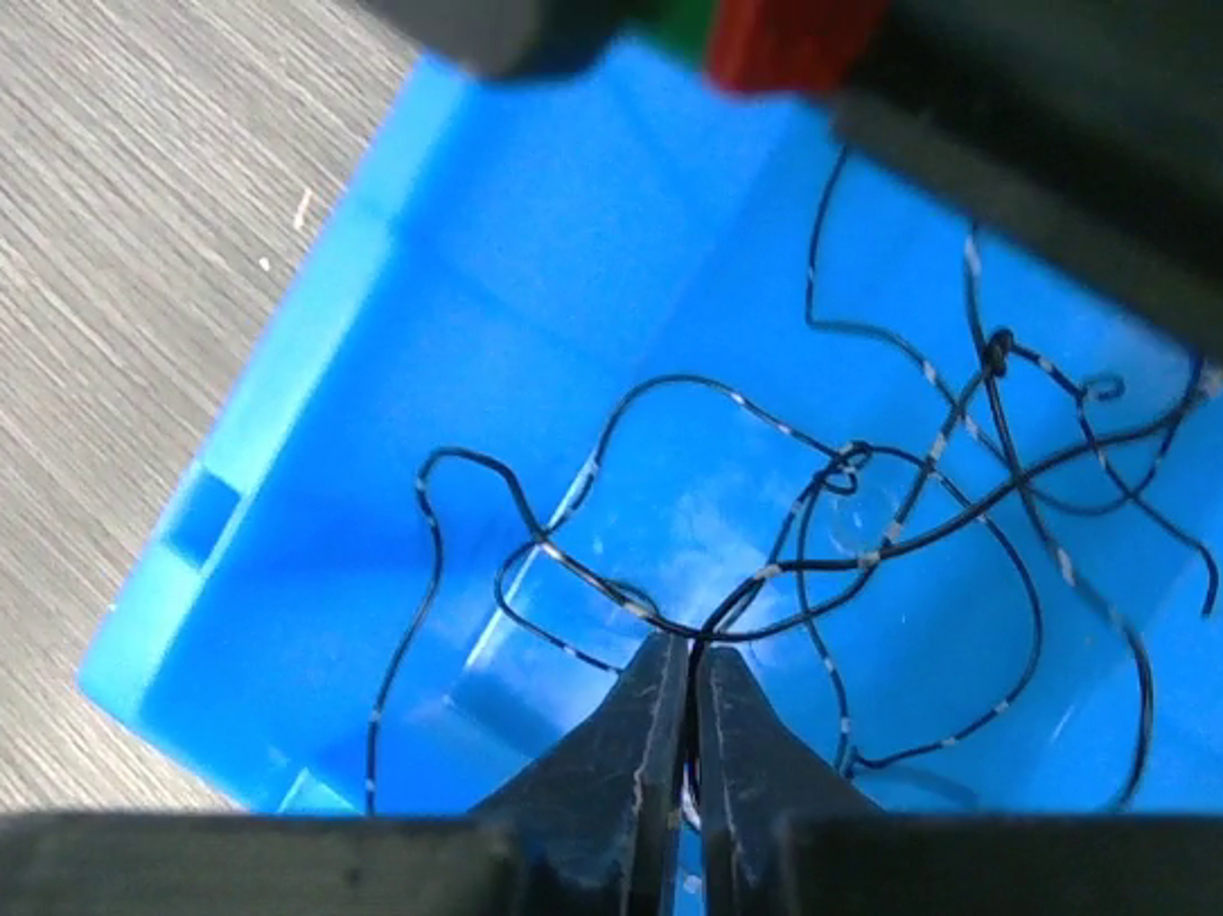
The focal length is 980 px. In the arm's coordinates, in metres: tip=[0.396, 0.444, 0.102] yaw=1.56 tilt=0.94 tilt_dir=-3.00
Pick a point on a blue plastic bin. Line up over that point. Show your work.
Blue plastic bin: at (644, 280)
Going straight down, the gripper lands at: (762, 631)
Offset right in the picture: about -0.023 m
Offset up in the picture: about 0.077 m
Picture right, in the arm's axes = (cos(yaw), sin(yaw)) = (cos(1.56), sin(1.56)) = (0.011, 1.000)
Picture up, in the arm's axes = (-sin(yaw), cos(yaw)) = (-1.000, 0.011)
Move = offset right * picture right + offset up * picture up = -0.023 * (0.011, 1.000) + 0.077 * (-1.000, 0.011) = (-0.077, -0.022) m
Goal = tip + move = (0.396, 0.444) + (-0.077, -0.022) = (0.319, 0.422) m
Distance to move = sqrt((-0.077)^2 + (-0.022)^2) = 0.080 m
Already lined up (within 0.02 m)? 0.080 >= 0.02, so no
